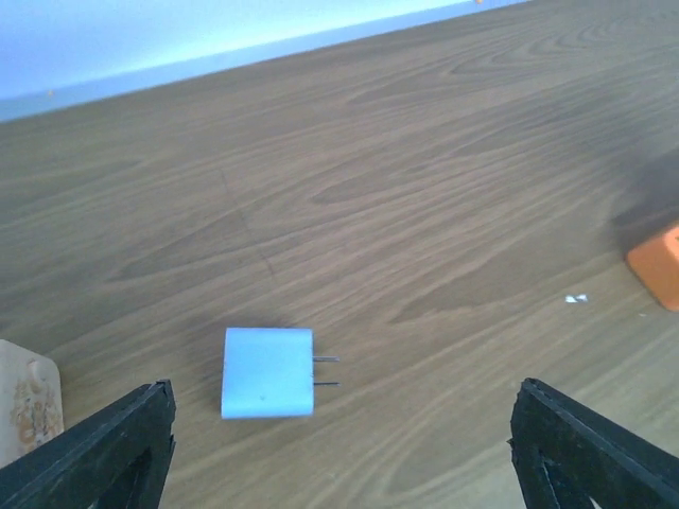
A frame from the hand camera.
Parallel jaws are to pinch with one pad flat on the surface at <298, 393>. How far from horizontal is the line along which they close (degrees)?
83
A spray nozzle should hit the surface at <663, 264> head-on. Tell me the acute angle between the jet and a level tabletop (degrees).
2
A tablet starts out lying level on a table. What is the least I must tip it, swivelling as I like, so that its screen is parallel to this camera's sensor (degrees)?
27
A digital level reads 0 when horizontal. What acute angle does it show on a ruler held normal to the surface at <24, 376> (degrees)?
0
